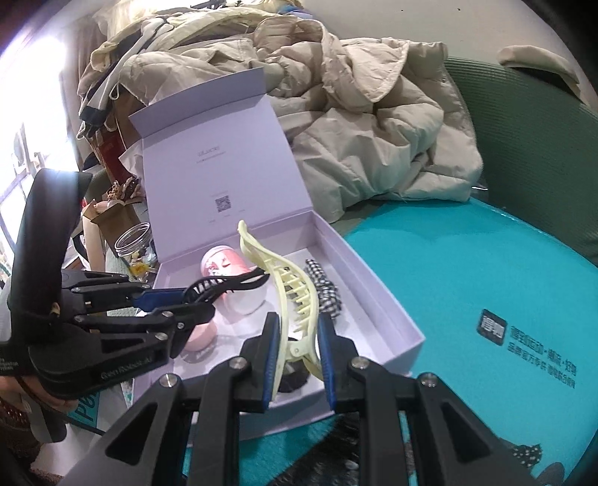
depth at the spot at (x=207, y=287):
175 millimeters
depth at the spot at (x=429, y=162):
354 millimeters
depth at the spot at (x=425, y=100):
298 millimeters
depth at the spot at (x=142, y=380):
146 millimeters
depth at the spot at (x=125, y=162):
409 millimeters
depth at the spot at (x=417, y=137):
296 millimeters
